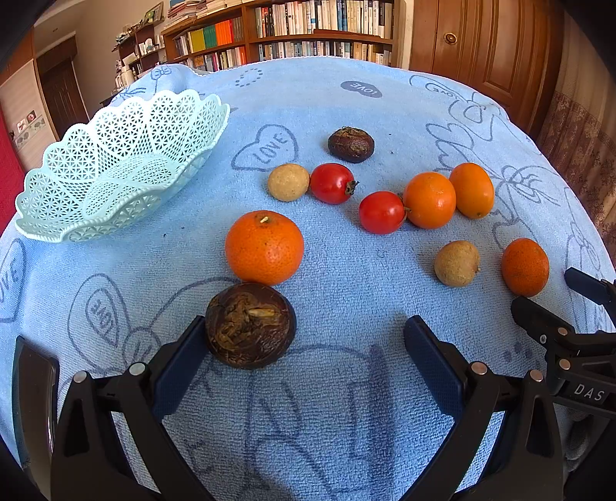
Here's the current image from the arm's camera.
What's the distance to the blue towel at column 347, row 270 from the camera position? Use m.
roughly 0.128 m
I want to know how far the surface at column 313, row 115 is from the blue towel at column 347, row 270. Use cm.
roughly 19.8 cm
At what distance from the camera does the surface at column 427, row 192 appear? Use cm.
roughly 12.8 cm
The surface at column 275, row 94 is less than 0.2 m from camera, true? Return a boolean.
false
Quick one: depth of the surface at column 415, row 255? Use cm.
roughly 13.2 cm
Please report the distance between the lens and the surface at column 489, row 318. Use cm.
roughly 10.6 cm
